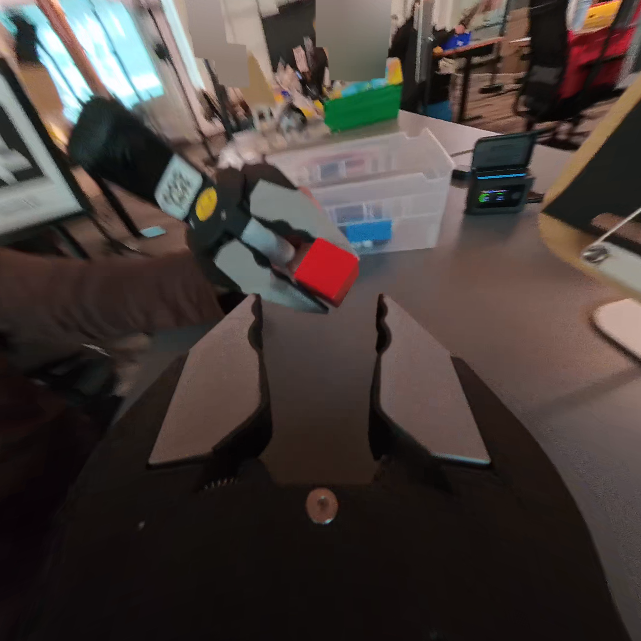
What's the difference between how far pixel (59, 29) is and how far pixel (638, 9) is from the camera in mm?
1852 mm.
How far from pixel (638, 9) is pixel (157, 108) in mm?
6097 mm.
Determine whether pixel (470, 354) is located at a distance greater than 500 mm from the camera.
No.
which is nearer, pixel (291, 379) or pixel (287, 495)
Pixel (287, 495).
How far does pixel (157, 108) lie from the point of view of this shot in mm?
4803 mm.
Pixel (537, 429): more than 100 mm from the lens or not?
Yes.
